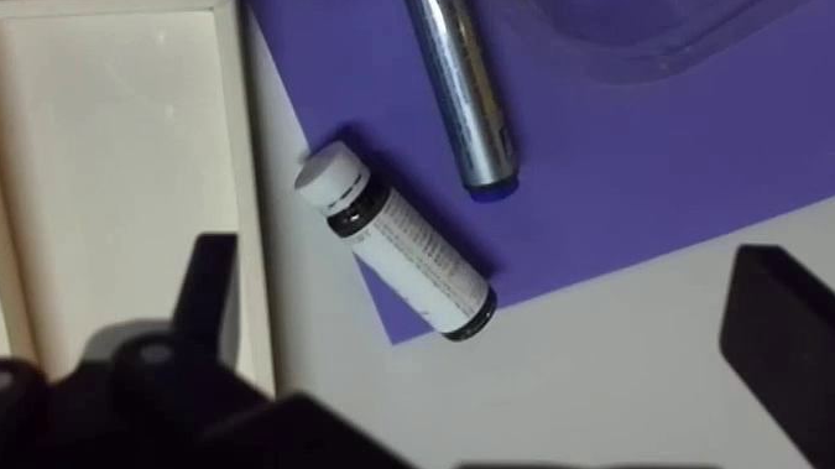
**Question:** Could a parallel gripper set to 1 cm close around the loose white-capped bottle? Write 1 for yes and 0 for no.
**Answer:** 0

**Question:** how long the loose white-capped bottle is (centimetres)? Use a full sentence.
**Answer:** Measured along its longest side, the loose white-capped bottle is about 8.1 cm.

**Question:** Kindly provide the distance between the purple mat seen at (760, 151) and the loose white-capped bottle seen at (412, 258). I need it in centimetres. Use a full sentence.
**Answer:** The actual distance between the purple mat and the loose white-capped bottle is close to 12.5 cm.

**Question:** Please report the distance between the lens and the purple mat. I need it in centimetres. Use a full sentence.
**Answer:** The purple mat is at a depth of 30.7 cm.

